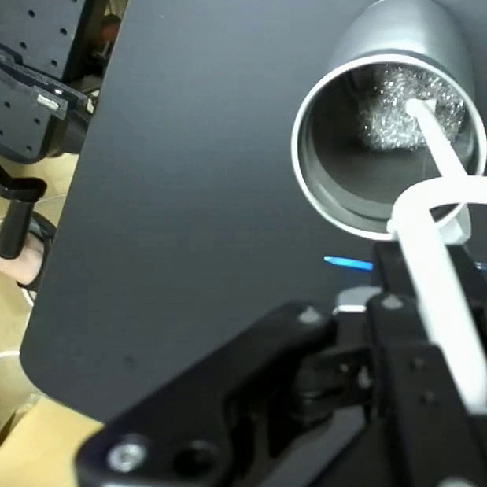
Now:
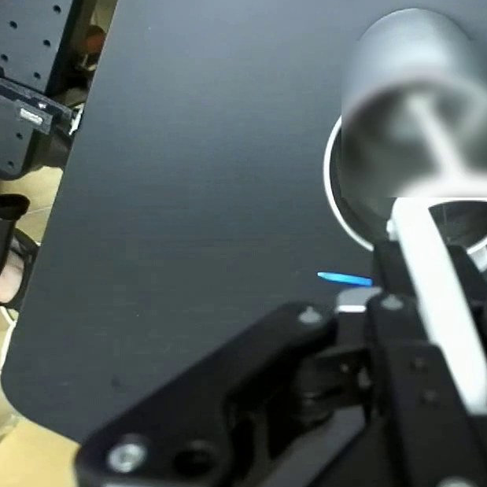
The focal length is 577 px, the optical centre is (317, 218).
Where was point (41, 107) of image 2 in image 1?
[57, 93]
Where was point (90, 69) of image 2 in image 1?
[105, 58]
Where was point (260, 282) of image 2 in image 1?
[267, 267]
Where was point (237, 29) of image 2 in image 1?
[247, 19]
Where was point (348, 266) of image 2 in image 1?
[351, 253]
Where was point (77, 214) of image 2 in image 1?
[92, 198]
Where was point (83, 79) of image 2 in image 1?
[99, 66]
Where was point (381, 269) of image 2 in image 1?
on the gripper
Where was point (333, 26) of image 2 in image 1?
[340, 16]
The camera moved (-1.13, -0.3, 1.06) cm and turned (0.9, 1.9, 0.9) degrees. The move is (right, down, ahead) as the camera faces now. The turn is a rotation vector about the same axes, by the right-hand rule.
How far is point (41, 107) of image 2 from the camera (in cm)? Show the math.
Same point in image 1: (57, 93)
Lens distortion: small
With the camera's turn undone = (57, 93) rotated by (-0.9, -1.9, -0.9) degrees = (33, 105)
Shift in x = 33 − 41 = -8 px, too small to triangulate
Estimated depth ≈ 47.2 cm
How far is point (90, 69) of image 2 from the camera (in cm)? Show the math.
Same point in image 1: (105, 58)
Lens distortion: small
With the camera's turn undone = (105, 58) rotated by (-0.9, -1.9, -0.9) degrees = (82, 69)
Shift in x = 82 − 90 = -8 px, too small to triangulate
Estimated depth ≈ 52.4 cm
